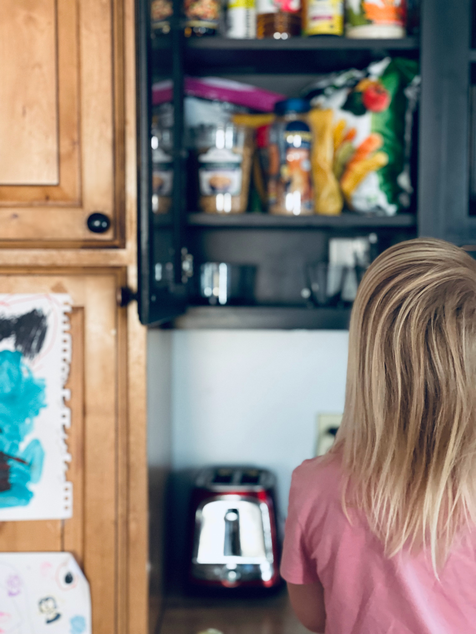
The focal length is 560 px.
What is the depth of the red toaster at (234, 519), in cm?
131.0
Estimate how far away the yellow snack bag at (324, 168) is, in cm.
124.0
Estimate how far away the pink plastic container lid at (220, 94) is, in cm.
135.9
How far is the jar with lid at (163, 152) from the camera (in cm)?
110.4
